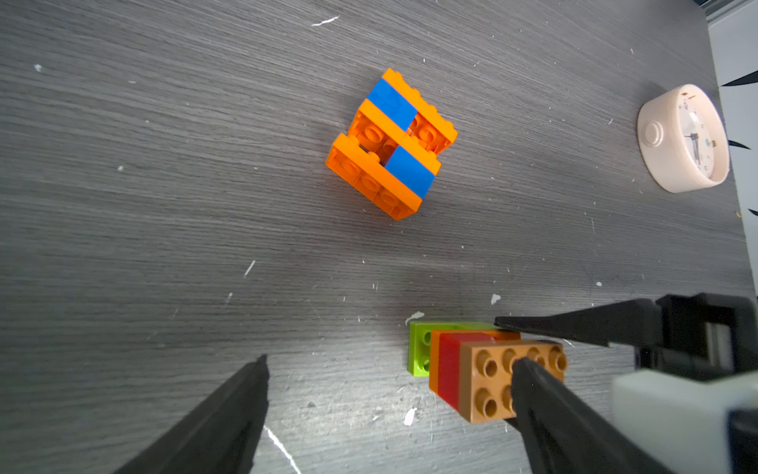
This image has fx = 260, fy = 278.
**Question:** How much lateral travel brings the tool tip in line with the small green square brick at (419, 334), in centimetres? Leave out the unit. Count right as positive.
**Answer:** 2.5

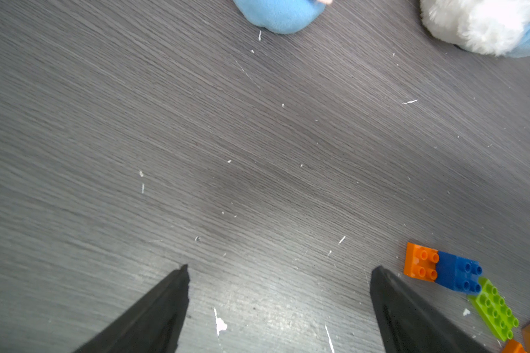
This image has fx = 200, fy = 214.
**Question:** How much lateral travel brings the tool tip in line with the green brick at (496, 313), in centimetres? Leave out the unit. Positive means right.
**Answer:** 25.3

